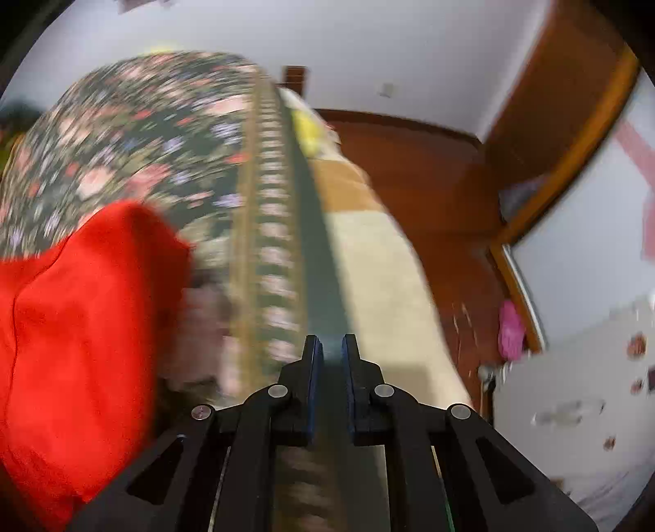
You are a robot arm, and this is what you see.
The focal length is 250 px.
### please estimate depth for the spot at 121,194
Approximately 15.6 centimetres.

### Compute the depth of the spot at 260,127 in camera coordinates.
Approximately 22.3 centimetres.

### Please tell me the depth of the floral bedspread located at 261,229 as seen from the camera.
Approximately 15.6 centimetres.

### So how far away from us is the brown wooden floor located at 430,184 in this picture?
Approximately 113.0 centimetres.

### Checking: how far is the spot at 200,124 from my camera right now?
Approximately 22.1 centimetres.

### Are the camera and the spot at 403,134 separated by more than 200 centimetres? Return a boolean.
False

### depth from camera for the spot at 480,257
Approximately 94.6 centimetres.

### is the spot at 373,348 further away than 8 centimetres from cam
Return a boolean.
True

